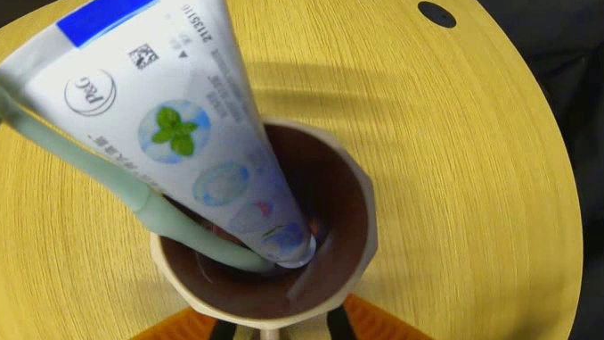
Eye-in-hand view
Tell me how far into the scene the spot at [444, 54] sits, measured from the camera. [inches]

10.3 inches

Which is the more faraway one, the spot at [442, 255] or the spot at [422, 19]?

the spot at [422, 19]

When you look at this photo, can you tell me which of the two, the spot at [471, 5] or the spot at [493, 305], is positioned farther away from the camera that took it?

the spot at [471, 5]

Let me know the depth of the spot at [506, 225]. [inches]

8.6 inches

